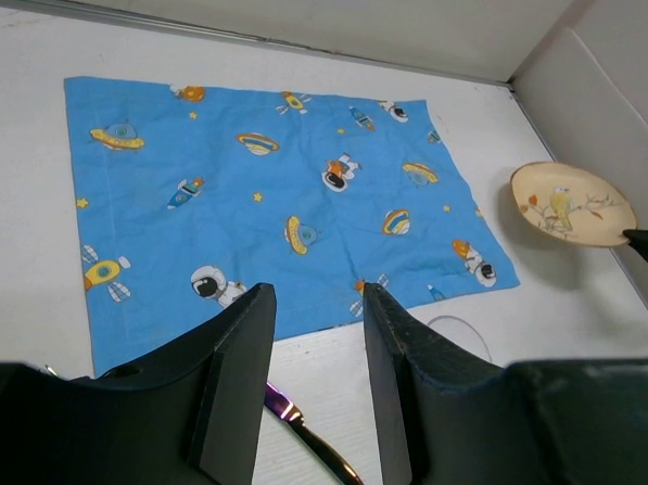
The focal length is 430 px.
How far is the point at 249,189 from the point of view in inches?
20.23

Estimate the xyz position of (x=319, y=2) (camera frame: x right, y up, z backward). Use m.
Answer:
(-0.007, 0.383, -0.674)

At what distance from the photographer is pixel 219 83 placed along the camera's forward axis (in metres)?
0.588

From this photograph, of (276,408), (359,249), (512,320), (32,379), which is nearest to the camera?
(32,379)

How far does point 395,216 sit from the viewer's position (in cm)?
58.1

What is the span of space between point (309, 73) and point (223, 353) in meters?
0.662

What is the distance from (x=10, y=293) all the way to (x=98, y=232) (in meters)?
0.089

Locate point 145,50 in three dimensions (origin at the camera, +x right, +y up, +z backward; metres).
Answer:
(-0.238, 0.257, -0.568)

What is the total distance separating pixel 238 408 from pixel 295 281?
0.382m

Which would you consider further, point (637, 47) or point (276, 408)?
point (637, 47)

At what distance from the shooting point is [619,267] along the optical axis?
746 millimetres

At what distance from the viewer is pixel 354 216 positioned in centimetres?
55.3

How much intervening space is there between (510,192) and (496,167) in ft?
0.178

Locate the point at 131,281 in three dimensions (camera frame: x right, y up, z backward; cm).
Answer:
(-18.4, -3.7, -40.8)

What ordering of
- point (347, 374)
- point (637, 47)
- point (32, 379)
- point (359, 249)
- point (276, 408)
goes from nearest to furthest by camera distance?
point (32, 379) → point (276, 408) → point (347, 374) → point (359, 249) → point (637, 47)

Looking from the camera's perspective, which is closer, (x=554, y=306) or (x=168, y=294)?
(x=168, y=294)

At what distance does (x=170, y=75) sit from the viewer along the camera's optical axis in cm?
56.2

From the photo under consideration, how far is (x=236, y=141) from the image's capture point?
0.543 m

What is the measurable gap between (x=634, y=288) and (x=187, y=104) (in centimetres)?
79.6

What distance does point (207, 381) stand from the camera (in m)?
0.073

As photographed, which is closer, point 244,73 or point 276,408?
point 276,408

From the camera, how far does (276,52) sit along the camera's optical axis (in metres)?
0.674

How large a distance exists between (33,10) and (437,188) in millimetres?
586
